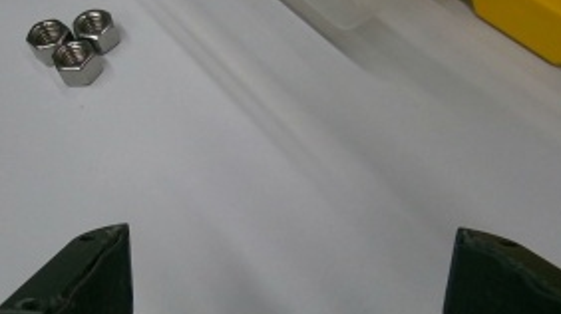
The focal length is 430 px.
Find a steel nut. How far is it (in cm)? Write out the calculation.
Location: (48, 34)
Edge pixels: (35, 54), (60, 22)
Size in pixels = √((60 − 35)² + (54 − 22)²) = 41 px
Actual size ≈ 2.3 cm
Depth = focal length × actual size / size in pixels = 430 × 2.3 / 41 = 24.1 cm
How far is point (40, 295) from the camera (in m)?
0.07
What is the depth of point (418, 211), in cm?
18.5
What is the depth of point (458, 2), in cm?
23.5
